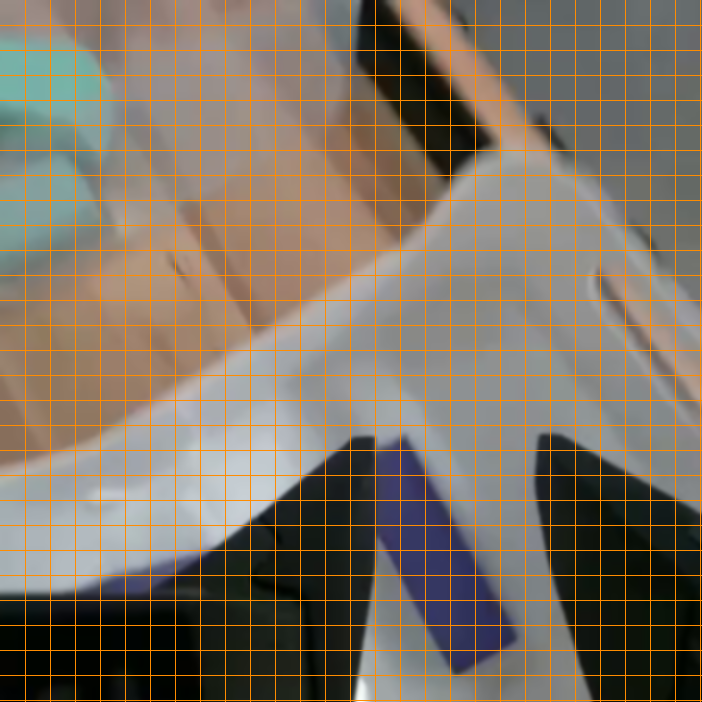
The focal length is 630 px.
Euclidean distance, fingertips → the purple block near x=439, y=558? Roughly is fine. 11 cm
